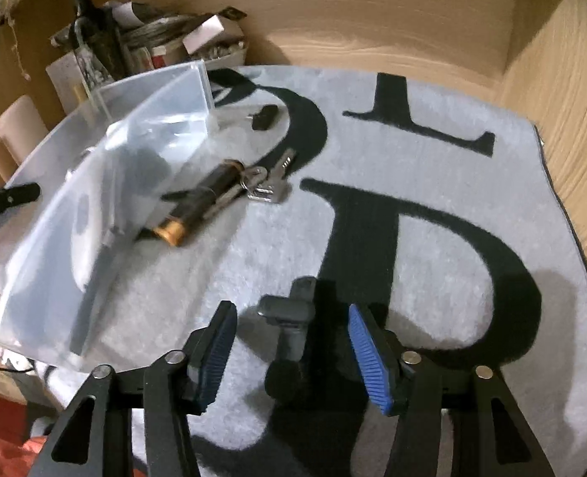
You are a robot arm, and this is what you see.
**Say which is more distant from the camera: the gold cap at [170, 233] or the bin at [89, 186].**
the gold cap

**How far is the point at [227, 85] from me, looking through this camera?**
about 30.6cm

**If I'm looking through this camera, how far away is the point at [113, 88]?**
about 20.0cm

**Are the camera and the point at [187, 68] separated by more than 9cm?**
yep

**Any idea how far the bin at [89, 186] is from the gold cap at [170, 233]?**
about 6.1cm

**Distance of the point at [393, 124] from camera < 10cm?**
nope

